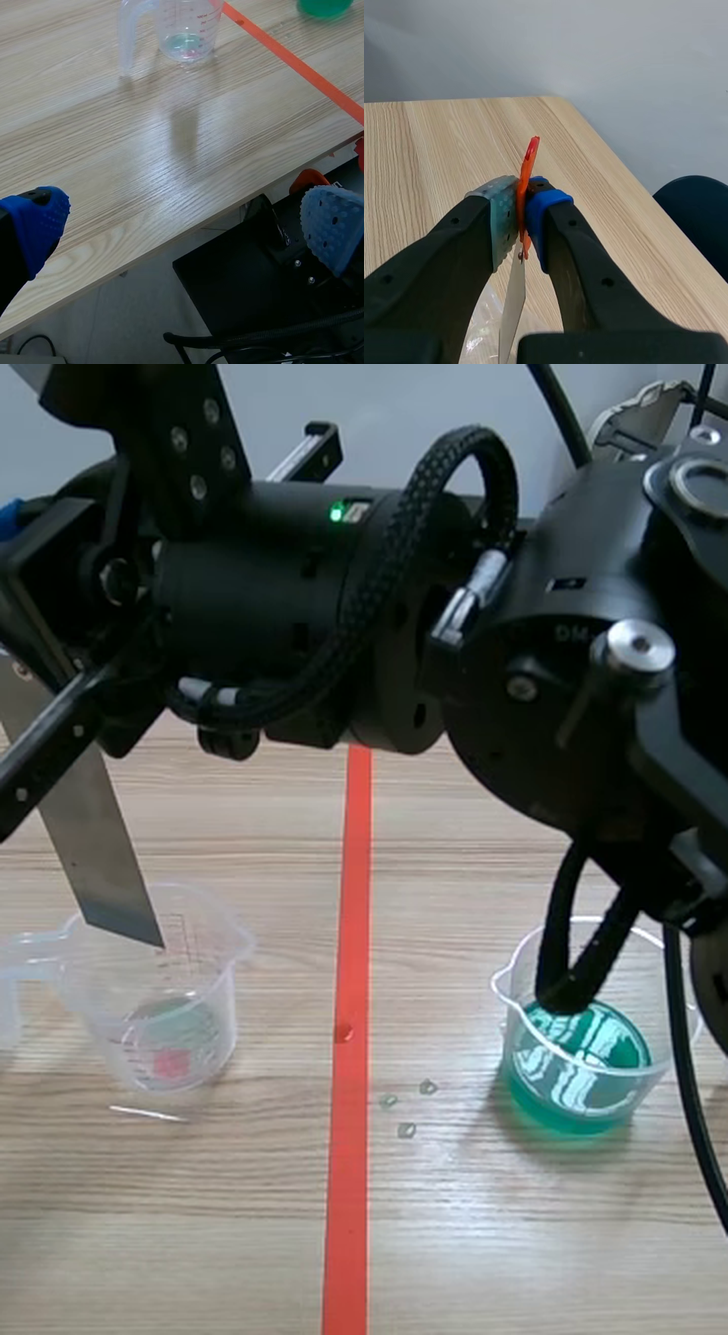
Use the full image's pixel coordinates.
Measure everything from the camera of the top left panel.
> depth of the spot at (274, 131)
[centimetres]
About 33.0 cm.
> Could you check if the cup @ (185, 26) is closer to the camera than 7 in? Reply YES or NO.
NO.
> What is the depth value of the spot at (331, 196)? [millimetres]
About 100 mm.
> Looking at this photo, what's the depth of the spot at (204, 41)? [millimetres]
About 367 mm.
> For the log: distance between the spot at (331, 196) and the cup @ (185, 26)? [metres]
About 0.306 m.
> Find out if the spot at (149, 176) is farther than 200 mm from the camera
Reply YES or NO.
YES.
